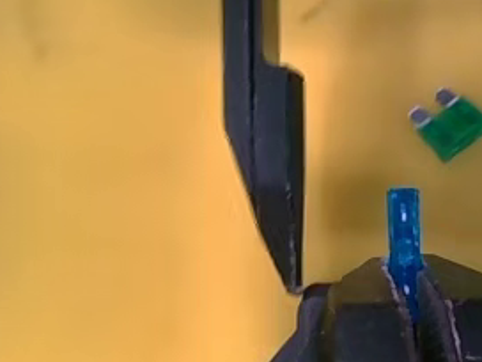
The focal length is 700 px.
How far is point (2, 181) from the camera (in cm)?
19.2
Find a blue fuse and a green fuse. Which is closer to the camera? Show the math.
Blue fuse: at (401, 235), depth ≈ 10.2 cm
Green fuse: at (450, 130), depth ≈ 19.5 cm
Comparison: 10.2 < 19.5
Answer: blue fuse
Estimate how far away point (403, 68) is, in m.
0.206
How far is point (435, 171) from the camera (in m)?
0.193
